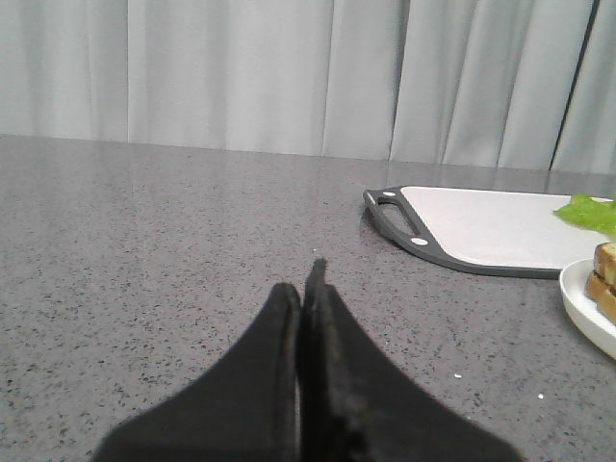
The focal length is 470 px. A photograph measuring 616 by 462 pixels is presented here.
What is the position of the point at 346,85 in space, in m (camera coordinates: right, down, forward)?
(0.060, -0.196, 0.743)

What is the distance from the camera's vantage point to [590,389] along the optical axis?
26.6 centimetres

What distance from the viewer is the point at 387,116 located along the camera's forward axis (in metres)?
0.767

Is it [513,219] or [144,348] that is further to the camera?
[513,219]

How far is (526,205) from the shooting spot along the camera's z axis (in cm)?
57.8

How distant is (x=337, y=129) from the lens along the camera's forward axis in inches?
30.29

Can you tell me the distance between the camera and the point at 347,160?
778mm

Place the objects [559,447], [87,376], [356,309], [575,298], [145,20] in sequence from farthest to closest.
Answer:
1. [145,20]
2. [575,298]
3. [356,309]
4. [87,376]
5. [559,447]

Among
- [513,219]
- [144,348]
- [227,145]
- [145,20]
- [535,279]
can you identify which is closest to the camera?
[144,348]

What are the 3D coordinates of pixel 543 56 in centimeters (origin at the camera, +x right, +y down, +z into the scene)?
(36.6, -24.0, 74.3)

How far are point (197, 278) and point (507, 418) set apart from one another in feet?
0.728

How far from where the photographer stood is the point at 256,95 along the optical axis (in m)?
0.746

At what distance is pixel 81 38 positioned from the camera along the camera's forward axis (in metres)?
0.702

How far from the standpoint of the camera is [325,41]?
2.357ft

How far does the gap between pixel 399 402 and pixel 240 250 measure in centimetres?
34.5

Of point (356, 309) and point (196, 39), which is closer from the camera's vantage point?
point (356, 309)

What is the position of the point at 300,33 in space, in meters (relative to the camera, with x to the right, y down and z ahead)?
(-0.012, -0.266, 0.715)

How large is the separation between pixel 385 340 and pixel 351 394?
235 millimetres

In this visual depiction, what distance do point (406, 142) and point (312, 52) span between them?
0.212 meters

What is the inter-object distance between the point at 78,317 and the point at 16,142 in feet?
1.771

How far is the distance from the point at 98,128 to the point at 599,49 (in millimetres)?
795

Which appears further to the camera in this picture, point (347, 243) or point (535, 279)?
point (347, 243)

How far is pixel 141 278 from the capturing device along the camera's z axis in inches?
13.72
